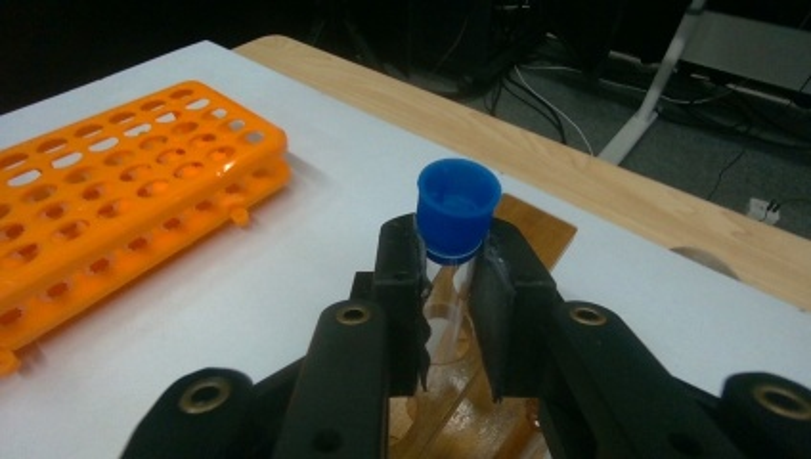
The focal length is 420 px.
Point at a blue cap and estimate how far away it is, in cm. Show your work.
Pixel: (460, 186)
Edges: (459, 159), (459, 262)
Size in pixels = 262 − 159 = 103 px
Physical size ≈ 1.9 cm
Depth = focal length × physical size / size in pixels = 420 × 1.9 / 103 = 7.7 cm
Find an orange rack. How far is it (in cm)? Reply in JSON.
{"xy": [125, 184], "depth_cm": 24.1}
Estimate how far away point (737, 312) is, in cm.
24.3
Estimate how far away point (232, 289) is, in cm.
25.0
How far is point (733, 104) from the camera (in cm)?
160.1
